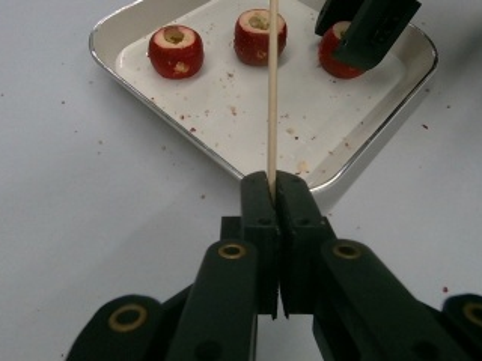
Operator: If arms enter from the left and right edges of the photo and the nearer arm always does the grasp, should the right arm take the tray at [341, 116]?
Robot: Yes
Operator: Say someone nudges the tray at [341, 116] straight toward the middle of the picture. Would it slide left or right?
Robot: Left
